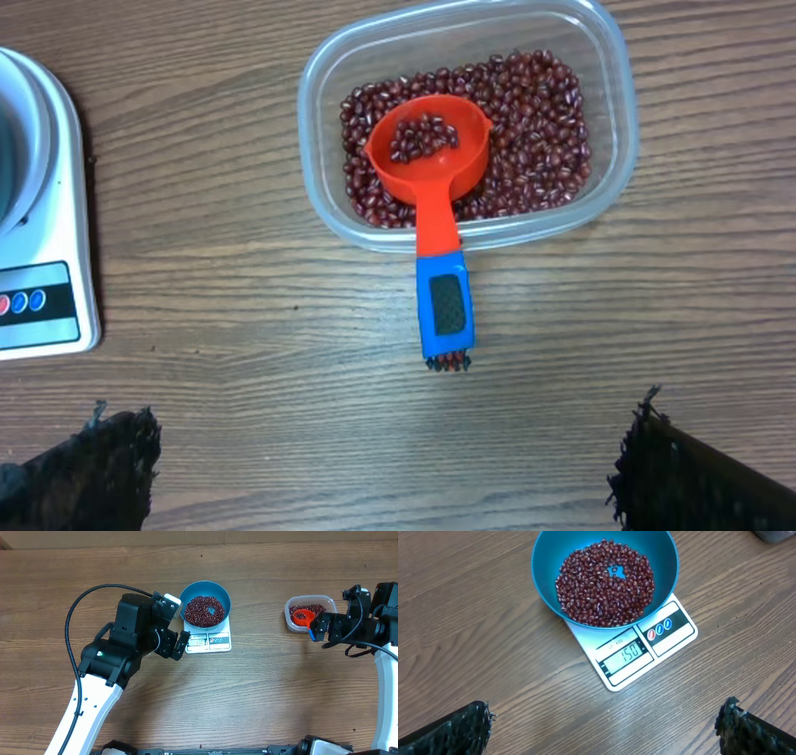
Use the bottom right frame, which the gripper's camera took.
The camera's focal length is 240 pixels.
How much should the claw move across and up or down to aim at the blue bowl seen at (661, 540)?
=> 6.7 cm right; 4.0 cm up
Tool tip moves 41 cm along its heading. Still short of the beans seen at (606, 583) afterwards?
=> No
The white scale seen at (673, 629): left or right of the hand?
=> Right
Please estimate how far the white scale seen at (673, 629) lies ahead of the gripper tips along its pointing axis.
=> 23.6 cm
